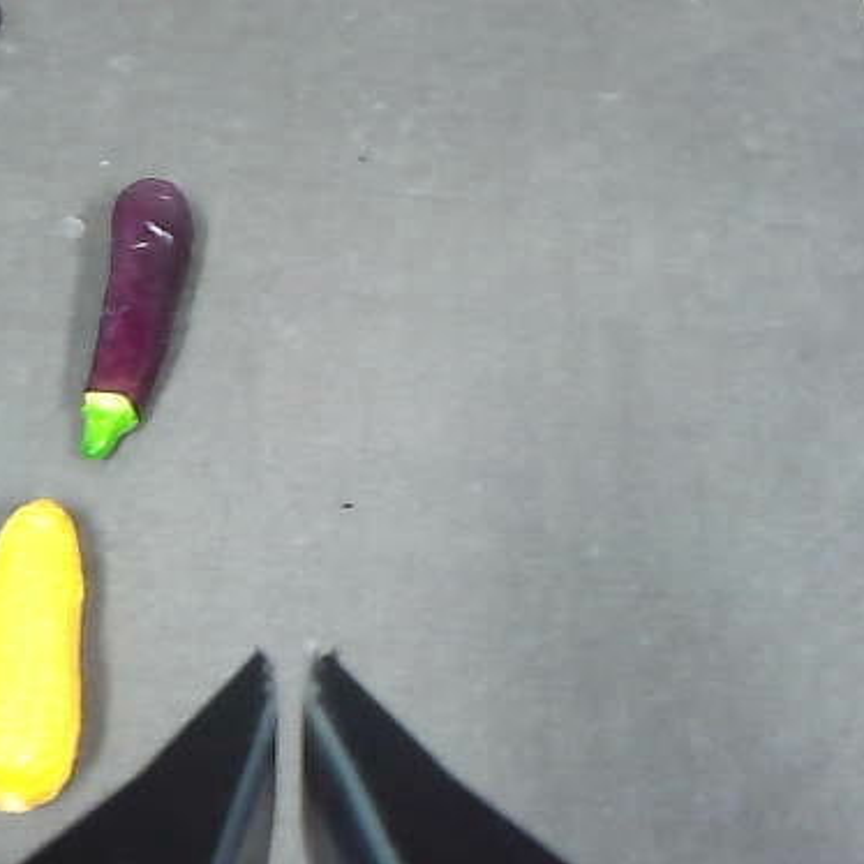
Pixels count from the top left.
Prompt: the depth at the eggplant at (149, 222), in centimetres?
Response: roughly 53.0 centimetres

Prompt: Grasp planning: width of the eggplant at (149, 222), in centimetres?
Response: roughly 3.4 centimetres

